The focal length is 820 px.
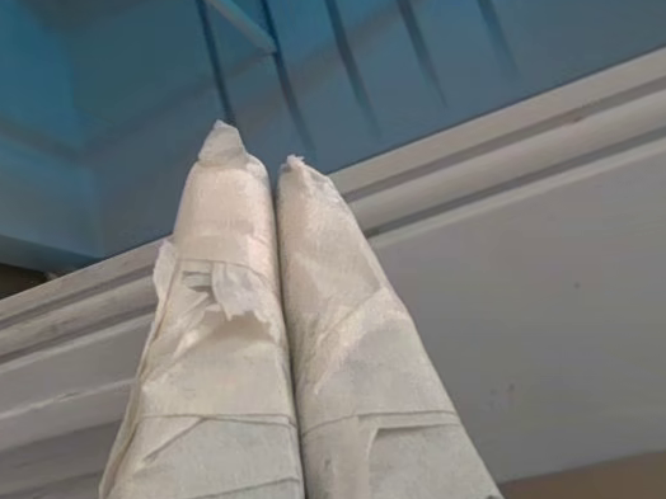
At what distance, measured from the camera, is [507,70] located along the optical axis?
1.387ft

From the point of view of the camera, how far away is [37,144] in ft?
1.604

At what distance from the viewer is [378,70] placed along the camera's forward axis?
0.455 metres

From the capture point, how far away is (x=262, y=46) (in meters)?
0.482

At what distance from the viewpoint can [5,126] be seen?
465 mm

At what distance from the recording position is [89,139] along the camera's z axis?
535 mm

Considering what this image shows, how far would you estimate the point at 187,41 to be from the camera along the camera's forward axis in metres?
0.526

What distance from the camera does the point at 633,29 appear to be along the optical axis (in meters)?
0.399

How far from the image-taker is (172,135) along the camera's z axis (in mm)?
519
